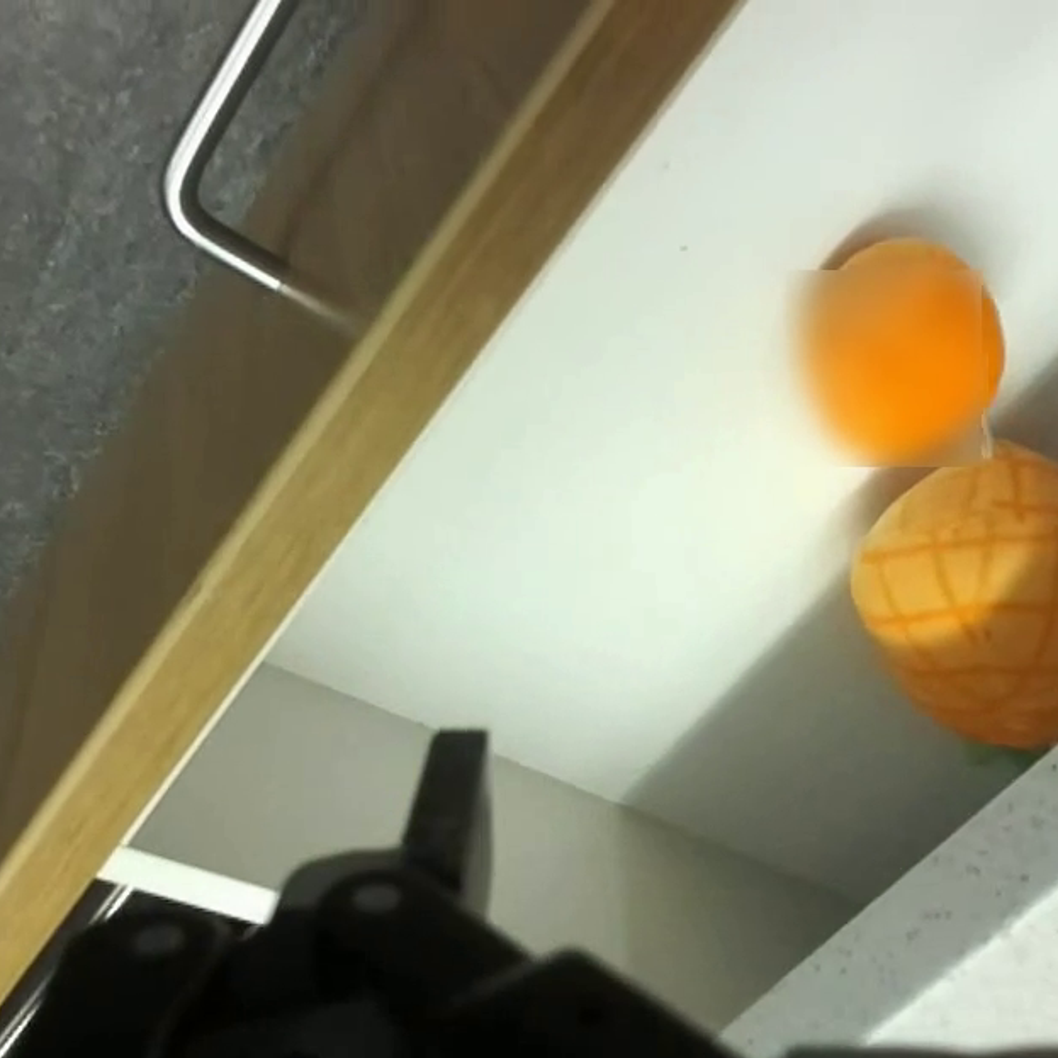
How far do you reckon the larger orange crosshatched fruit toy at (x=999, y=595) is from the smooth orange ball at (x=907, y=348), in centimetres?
About 7.2 cm apart.
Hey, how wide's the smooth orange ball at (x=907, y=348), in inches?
It's about 2.2 in across.
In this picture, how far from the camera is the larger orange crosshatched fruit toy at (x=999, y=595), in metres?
The larger orange crosshatched fruit toy at (x=999, y=595) sits about 0.338 m away.
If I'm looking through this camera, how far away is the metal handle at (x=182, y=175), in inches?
It's about 11.2 in away.
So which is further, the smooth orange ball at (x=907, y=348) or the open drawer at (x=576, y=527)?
I'd go with the open drawer.
